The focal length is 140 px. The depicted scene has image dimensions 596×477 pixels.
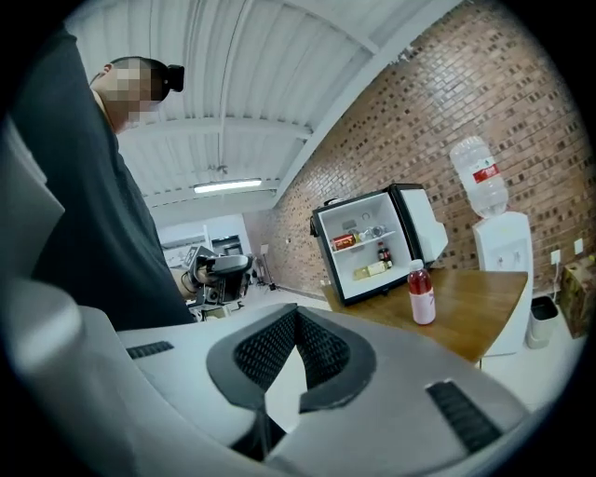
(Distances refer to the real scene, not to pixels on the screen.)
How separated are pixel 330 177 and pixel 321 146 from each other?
49.7cm

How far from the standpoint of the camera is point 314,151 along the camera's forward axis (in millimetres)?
2037

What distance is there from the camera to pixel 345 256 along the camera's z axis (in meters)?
0.842

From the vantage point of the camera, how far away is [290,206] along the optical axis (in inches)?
122.53

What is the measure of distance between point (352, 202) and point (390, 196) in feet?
0.703

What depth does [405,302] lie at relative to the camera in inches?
17.81

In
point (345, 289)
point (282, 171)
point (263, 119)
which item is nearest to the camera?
point (345, 289)

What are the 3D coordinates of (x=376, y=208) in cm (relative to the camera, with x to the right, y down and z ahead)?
(49.8, -16.5, 79.5)

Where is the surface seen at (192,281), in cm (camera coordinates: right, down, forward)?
(-22.7, 10.3, 25.7)

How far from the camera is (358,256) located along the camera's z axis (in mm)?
833

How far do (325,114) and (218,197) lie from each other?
2.938 metres

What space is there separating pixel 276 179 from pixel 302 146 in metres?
1.145

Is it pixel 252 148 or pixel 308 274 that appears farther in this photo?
pixel 308 274

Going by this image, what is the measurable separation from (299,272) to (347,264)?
106.96 inches

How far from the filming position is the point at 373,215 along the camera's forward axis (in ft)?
2.754

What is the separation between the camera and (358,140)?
4.453 ft

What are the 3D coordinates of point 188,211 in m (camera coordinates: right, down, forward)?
(-2.571, -0.567, 2.855)

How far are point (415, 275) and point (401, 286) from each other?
36.4 centimetres

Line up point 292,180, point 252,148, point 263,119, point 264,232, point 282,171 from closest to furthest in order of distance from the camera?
point 263,119
point 252,148
point 292,180
point 282,171
point 264,232

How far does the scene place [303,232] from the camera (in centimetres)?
287.3

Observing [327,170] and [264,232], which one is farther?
[264,232]

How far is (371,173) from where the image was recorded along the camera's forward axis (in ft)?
4.480

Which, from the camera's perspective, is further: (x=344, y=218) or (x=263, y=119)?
(x=263, y=119)
